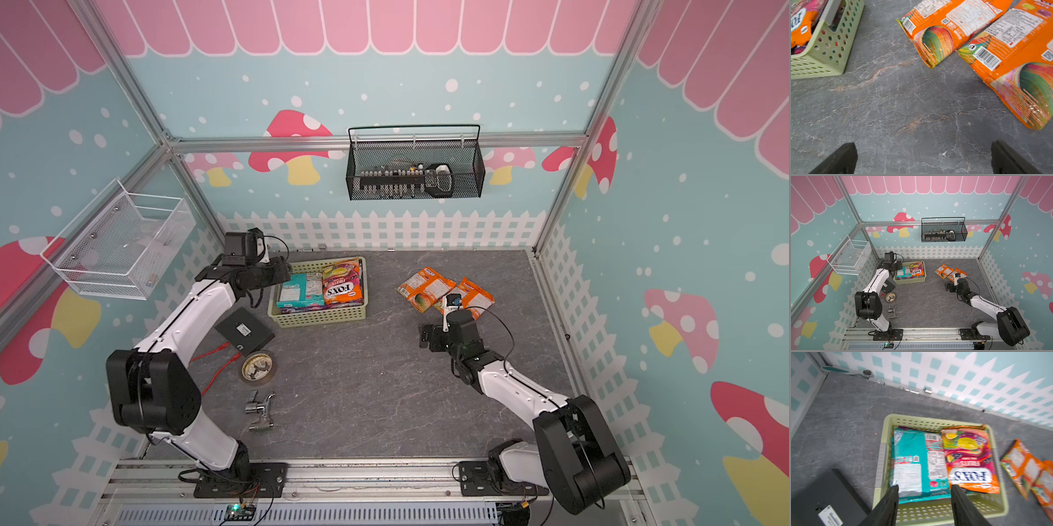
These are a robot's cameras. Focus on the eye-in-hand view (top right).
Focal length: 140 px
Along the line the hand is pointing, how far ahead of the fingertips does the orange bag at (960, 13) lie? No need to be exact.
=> The orange bag at (960, 13): 0.21 meters.
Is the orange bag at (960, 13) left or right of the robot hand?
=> Pretty sure it's right.
